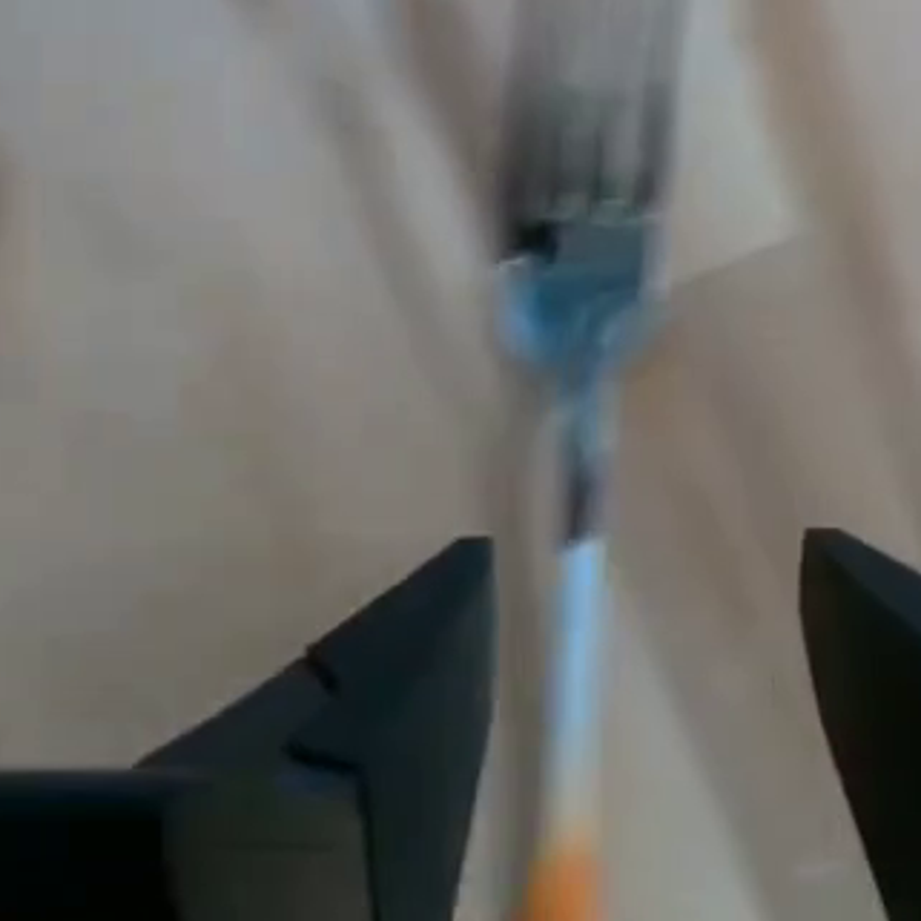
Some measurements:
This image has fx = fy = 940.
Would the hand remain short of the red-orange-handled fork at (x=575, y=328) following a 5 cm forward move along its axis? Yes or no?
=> no
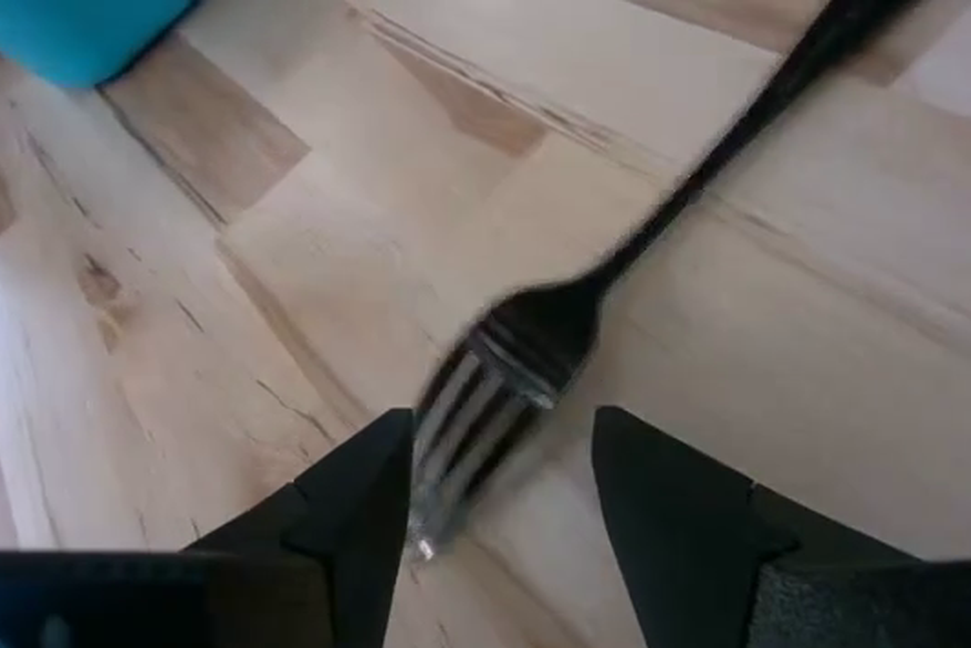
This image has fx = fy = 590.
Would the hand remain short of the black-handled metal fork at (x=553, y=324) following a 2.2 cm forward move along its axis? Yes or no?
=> no
